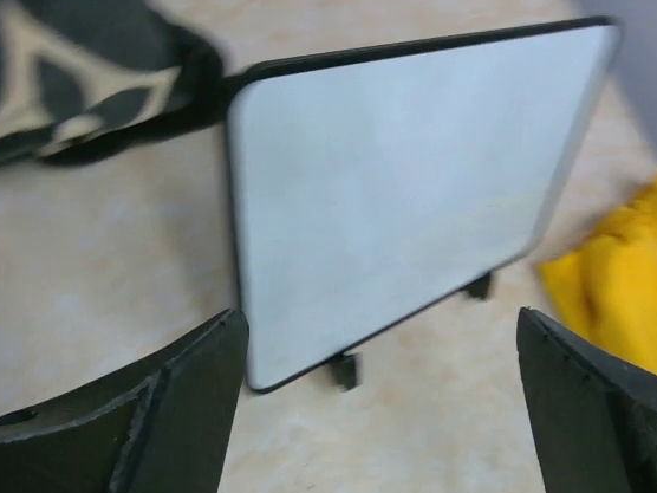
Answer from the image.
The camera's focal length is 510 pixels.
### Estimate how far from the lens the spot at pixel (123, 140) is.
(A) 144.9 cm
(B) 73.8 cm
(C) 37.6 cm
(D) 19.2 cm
(C)

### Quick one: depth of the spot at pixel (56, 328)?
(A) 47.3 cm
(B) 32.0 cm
(B)

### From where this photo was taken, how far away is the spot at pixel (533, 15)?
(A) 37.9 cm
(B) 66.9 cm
(B)

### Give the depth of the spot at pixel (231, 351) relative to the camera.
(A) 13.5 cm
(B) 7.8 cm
(A)

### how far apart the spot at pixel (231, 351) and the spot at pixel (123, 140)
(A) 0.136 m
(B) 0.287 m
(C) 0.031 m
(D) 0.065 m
(B)

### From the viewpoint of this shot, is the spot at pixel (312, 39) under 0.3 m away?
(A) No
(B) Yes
(A)

